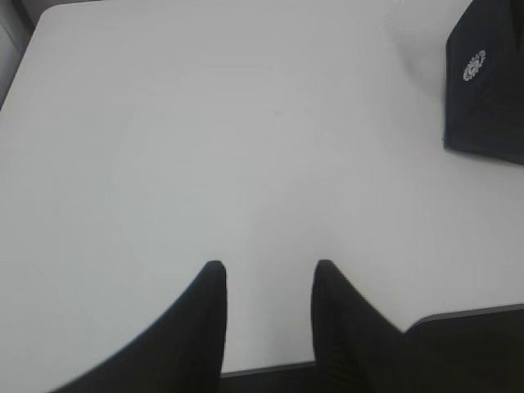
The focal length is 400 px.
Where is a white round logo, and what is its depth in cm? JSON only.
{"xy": [476, 65], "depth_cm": 42.7}
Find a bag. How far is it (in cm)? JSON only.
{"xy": [485, 48], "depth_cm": 41.5}
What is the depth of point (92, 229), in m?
0.415
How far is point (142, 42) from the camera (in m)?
0.615
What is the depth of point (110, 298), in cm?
37.1
